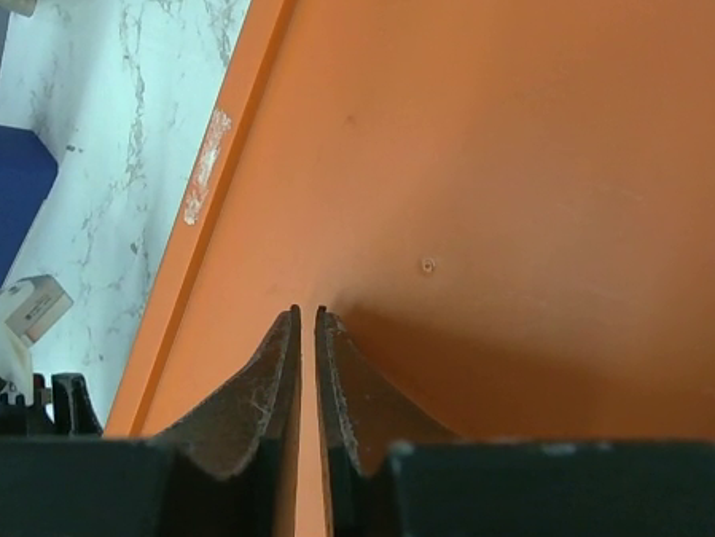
What's the camera's distance to the spot at pixel <77, 23>, in millimetres? A rough figure will do. Number only.

502

what is distance of the spot at pixel <430, 367> to the camera
[millimetres] A rough figure will do. Number only.

137

How do the spot at pixel <433, 292> and the spot at pixel <594, 5> compare, which is closer to the camera?

spot at pixel <594, 5>

is the spot at pixel <620, 368> further away than 280 millimeters from cam

no

